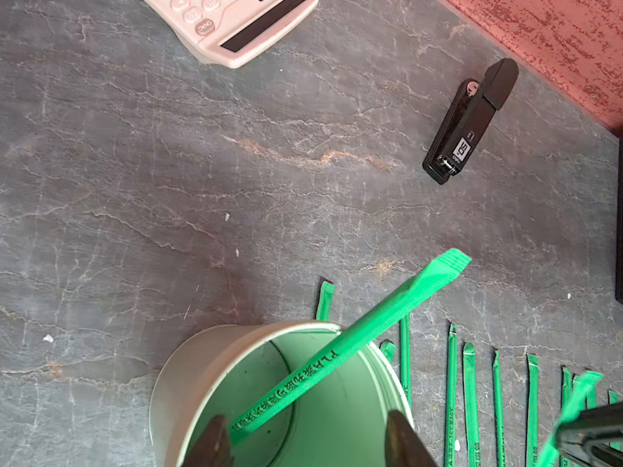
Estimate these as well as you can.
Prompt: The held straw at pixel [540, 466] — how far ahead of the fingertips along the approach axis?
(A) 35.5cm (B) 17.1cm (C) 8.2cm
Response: (B)

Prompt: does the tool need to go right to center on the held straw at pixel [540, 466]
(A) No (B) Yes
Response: (B)

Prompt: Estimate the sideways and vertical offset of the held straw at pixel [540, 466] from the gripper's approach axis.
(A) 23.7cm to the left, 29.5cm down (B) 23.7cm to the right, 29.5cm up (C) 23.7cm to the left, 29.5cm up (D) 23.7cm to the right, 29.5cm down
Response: (D)

